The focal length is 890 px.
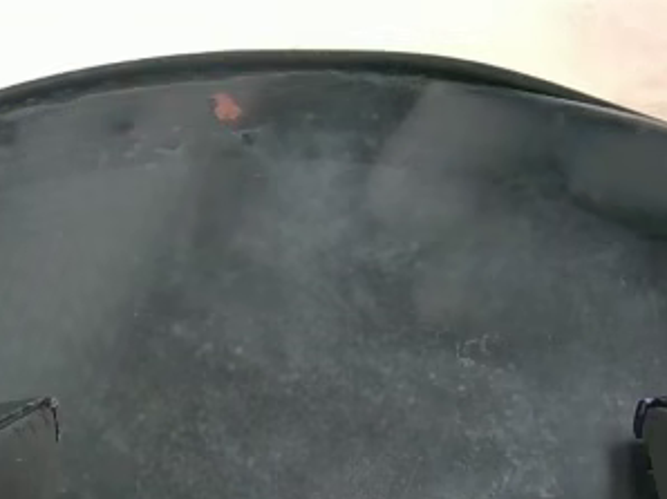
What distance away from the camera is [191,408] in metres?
0.113

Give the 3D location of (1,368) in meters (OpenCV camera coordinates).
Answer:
(-0.046, 0.016, 0.118)

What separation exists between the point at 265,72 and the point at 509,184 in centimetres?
4.9

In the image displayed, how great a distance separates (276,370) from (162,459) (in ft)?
0.064

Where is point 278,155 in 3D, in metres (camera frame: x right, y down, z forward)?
(-0.009, -0.015, 0.146)

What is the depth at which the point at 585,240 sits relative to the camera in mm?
130

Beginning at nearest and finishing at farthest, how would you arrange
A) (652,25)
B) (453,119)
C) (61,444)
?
(61,444)
(453,119)
(652,25)

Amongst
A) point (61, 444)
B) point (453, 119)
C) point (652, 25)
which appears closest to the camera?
point (61, 444)

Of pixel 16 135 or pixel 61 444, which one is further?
pixel 16 135

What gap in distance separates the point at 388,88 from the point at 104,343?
0.066m

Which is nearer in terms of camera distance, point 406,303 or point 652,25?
point 406,303

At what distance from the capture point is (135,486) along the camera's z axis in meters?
0.106

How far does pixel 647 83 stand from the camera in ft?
0.607

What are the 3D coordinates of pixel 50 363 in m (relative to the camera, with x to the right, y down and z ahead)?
(-0.039, 0.016, 0.118)

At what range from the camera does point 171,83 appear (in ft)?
0.527

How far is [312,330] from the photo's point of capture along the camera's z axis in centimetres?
12.1

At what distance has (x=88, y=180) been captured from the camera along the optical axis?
0.144 meters

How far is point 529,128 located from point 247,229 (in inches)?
1.86

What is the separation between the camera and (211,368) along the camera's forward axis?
0.117m

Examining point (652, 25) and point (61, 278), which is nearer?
point (61, 278)

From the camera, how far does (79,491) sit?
106mm

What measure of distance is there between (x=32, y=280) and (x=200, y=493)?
45 mm

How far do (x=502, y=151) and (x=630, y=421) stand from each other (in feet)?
0.163
